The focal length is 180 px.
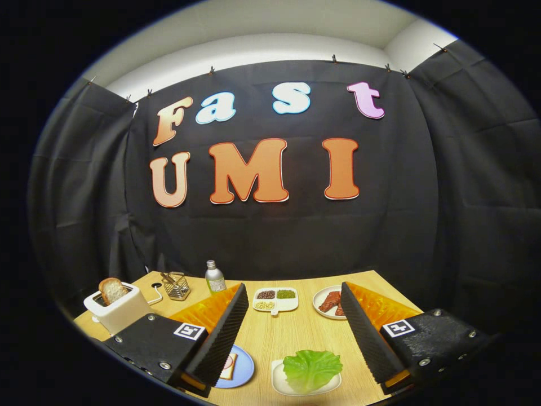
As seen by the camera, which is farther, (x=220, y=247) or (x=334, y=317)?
(x=220, y=247)

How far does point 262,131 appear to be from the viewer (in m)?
0.793

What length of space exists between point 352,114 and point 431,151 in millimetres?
500

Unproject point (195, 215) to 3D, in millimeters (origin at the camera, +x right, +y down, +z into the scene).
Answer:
(-379, 69, 880)

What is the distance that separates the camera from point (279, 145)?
0.777m

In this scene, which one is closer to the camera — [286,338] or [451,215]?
[286,338]

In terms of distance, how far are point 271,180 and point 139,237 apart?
967 millimetres

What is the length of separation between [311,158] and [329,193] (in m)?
0.191

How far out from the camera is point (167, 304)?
0.516m

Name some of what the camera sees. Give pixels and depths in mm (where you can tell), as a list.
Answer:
- small white tray [278, 383]
- table [289, 332]: 393 mm
- blue plate [243, 369]
- bottle [214, 277]: 540 mm
- wire basket [175, 285]
- browned slice [112, 290]

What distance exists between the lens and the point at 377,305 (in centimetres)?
8.6

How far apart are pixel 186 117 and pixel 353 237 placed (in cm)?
113.8

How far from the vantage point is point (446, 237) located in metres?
0.607

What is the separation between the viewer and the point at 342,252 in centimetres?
77.1

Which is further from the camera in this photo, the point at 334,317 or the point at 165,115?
the point at 165,115

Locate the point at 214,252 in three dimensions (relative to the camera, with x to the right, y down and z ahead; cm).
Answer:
(-28.4, 27.8, 87.0)

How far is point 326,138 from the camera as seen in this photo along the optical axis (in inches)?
29.60

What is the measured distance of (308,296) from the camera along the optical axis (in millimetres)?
596
